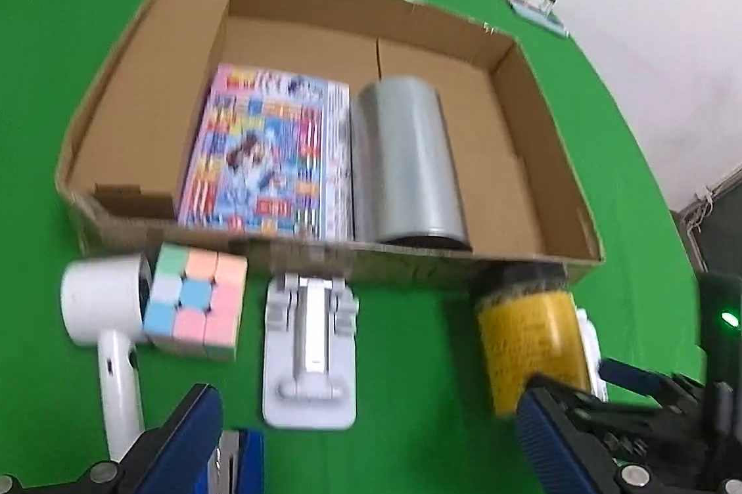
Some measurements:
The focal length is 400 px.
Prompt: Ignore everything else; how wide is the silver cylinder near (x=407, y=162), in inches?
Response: 3.0in

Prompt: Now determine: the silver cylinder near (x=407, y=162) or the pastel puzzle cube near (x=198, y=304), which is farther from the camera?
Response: the silver cylinder

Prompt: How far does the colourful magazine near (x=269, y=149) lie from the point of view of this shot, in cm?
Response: 29.8cm

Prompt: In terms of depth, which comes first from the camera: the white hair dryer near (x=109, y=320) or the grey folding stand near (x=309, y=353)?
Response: the white hair dryer

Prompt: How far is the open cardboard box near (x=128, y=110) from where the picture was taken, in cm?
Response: 24.3cm

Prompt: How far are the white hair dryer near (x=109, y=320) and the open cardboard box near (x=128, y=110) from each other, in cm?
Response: 15.4cm

